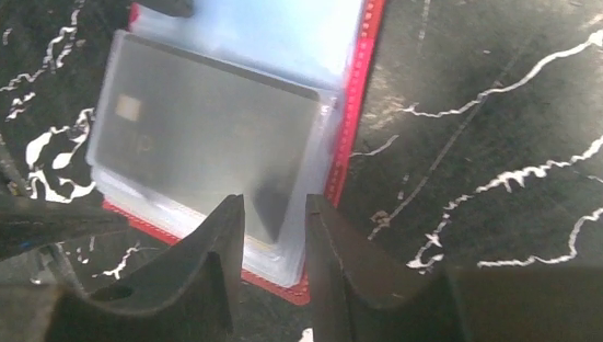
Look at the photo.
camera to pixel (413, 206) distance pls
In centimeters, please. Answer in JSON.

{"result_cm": 16.3}

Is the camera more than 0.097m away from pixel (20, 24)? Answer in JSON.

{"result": true}

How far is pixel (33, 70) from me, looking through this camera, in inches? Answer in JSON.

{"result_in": 8.8}

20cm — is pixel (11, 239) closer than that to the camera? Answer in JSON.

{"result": true}

